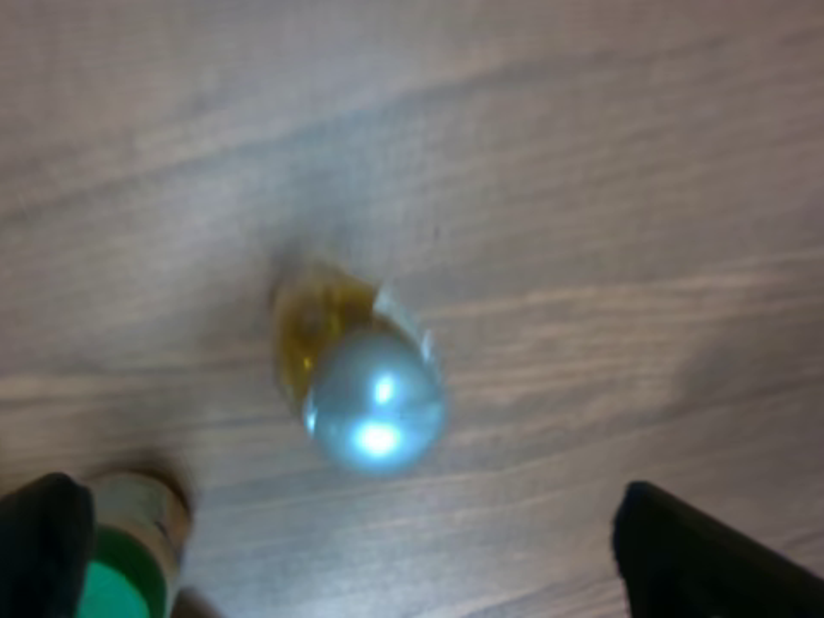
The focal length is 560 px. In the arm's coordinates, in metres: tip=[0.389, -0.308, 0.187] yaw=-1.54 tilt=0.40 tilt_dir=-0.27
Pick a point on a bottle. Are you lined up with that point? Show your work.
Bottle: at (363, 387)
Spot straight below the gripper: (326, 454)
Offset right in the picture: about 0.007 m
Offset up in the picture: about 0.015 m
Picture right, in the arm's axes = (cos(yaw), sin(yaw)) = (cos(-1.54), sin(-1.54)) = (0.031, -1.000)
Picture up, in the arm's axes = (-sin(yaw), cos(yaw)) = (1.000, 0.031)
Move = offset right * picture right + offset up * picture up = 0.007 * (0.031, -1.000) + 0.015 * (1.000, 0.031) = (0.015, -0.007) m
Goal = tip + move = (0.389, -0.308) + (0.015, -0.007) = (0.404, -0.315) m
Distance to move = sqrt(0.015^2 + (-0.007)^2) = 0.017 m
Lined up (within 0.02 m)? 0.017 < 0.02, so yes
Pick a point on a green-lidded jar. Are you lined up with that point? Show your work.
Green-lidded jar: at (141, 512)
Spot straight below the gripper: (326, 454)
Offset right in the picture: about -0.071 m
Offset up in the picture: about -0.068 m
Picture right, in the arm's axes = (cos(yaw), sin(yaw)) = (cos(-1.54), sin(-1.54)) = (0.031, -1.000)
Picture up, in the arm's axes = (-sin(yaw), cos(yaw)) = (1.000, 0.031)
Move = offset right * picture right + offset up * picture up = -0.071 * (0.031, -1.000) + (-0.068) * (1.000, 0.031) = (-0.070, 0.069) m
Goal = tip + move = (0.389, -0.308) + (-0.070, 0.069) = (0.319, -0.239) m
Distance to move = sqrt((-0.070)^2 + 0.069^2) = 0.098 m
Lined up (within 0.02 m)? 0.098 >= 0.02, so no
